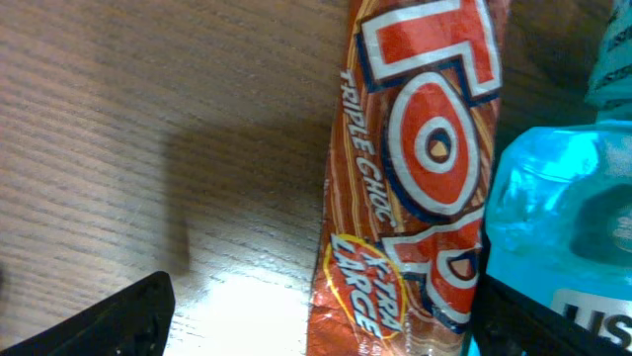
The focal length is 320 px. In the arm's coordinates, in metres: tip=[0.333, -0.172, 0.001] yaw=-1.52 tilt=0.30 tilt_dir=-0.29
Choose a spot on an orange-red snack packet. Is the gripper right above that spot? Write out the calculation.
Orange-red snack packet: pixel (411, 151)
Going straight down, the gripper lands at: (315, 291)
Offset right in the picture ≈ 0.020 m
Offset up in the picture ≈ 0.043 m
Picture right, in the arm's axes = (cos(yaw), sin(yaw)) = (cos(-1.52), sin(-1.52)) = (0.051, -0.999)
Picture up, in the arm's axes = (-sin(yaw), cos(yaw)) = (0.999, 0.051)
Move = offset right · picture right + offset up · picture up = 0.020 · (0.051, -0.999) + 0.043 · (0.999, 0.051) = (0.044, -0.018) m
Target = tip + move = (0.333, -0.172) + (0.044, -0.018) = (0.377, -0.190) m
Distance to move = √(0.044² + (-0.018)²) = 0.048 m
Lined up (within 0.02 m)? 0.048 ≥ 0.02, so no
